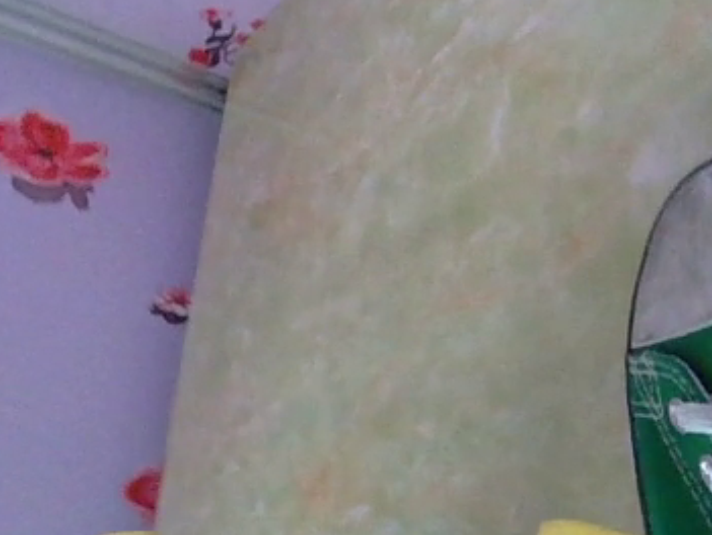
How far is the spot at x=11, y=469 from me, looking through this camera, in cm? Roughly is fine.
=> 66 cm
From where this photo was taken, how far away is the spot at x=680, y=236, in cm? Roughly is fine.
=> 22 cm
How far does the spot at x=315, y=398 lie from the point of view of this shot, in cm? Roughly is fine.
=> 46 cm
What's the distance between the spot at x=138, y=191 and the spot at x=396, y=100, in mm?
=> 393 mm
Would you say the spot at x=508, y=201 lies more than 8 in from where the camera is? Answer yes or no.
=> Yes
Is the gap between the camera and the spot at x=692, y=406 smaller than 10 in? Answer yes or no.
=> Yes
